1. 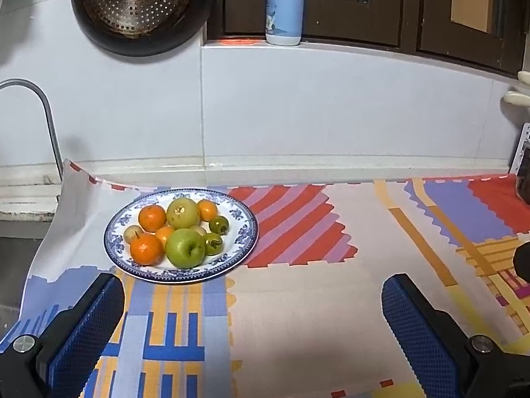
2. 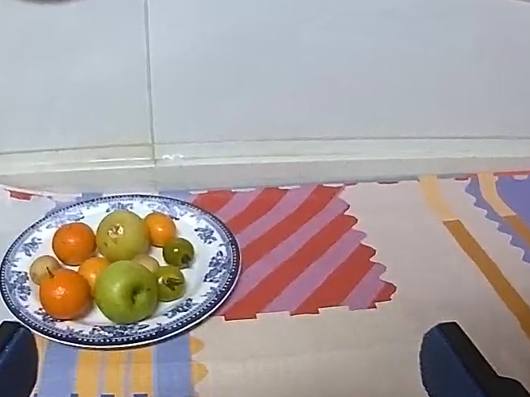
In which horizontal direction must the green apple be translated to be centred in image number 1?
Right.
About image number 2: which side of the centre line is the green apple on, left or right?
Left.
